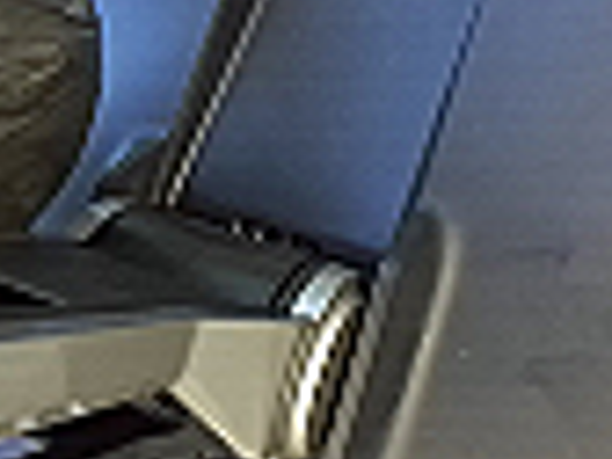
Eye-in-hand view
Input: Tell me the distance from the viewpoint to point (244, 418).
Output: Estimated at 32.0cm.
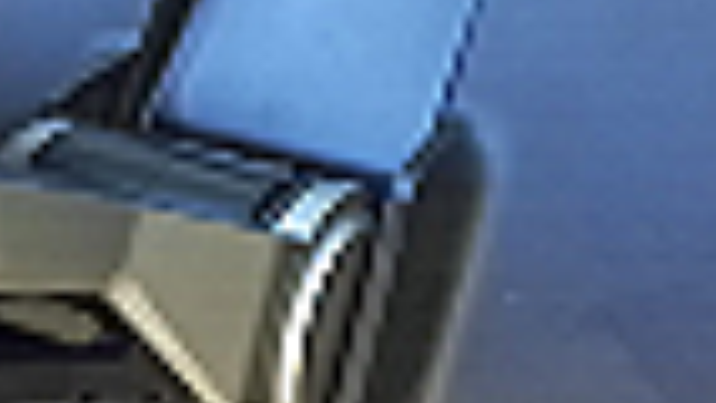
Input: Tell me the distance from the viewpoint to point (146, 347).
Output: Estimated at 31.8cm.
